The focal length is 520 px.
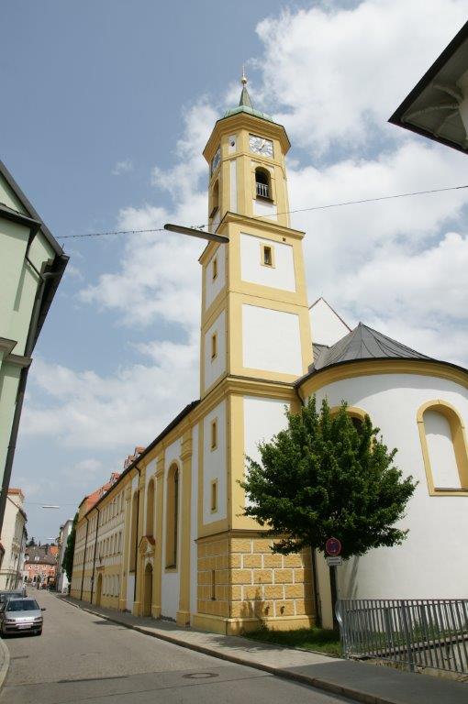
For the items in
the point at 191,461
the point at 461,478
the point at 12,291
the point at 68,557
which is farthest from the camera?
the point at 68,557

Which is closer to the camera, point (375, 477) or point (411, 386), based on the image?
point (375, 477)

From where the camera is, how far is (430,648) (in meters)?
9.48

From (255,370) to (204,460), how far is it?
4445 millimetres

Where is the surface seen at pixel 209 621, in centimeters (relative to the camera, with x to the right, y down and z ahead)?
(-86, 955, 1844)

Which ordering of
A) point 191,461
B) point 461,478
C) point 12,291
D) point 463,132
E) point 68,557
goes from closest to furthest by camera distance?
point 463,132
point 12,291
point 461,478
point 191,461
point 68,557

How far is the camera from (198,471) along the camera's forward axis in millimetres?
22047

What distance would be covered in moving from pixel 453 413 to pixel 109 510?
3744 cm

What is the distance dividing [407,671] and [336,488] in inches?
180

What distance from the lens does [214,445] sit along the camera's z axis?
2094 cm

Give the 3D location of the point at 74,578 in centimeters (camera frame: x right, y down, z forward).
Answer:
(-2100, 2996, 6881)

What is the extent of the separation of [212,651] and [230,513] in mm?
5075

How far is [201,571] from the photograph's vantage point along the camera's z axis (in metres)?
20.3

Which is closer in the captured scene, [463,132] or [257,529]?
[463,132]

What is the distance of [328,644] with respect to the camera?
13.0 m

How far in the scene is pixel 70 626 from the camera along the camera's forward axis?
24797 millimetres

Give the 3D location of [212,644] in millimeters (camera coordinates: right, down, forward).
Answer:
(-607, 8258, 14695)

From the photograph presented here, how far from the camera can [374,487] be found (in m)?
13.3

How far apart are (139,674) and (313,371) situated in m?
11.7

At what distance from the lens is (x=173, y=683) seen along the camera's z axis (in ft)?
31.8

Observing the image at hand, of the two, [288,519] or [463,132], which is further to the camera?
[288,519]

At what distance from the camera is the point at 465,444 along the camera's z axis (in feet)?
56.0

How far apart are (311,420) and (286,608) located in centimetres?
714
